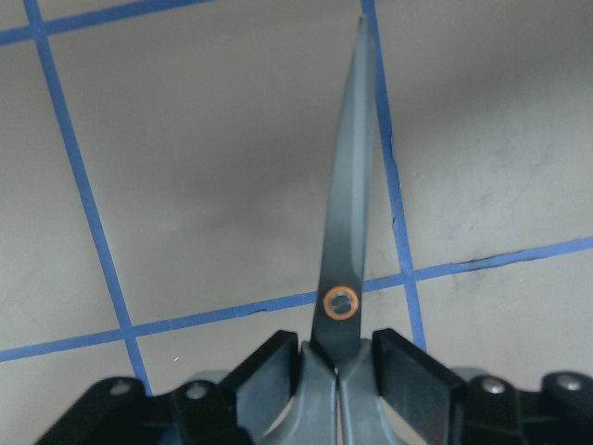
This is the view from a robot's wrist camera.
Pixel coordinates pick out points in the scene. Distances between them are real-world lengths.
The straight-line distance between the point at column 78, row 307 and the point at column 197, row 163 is 150 millimeters.
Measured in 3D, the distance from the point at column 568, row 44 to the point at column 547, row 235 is 150 millimeters.
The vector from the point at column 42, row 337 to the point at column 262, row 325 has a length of 179 millimeters.
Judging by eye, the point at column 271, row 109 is 326 millimeters from the camera.
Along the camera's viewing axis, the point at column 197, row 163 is 329 millimeters out.
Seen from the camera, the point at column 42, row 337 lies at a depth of 346 millimeters.
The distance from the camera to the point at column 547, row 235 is 351 millimeters.
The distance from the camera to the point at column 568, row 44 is 329 millimeters.
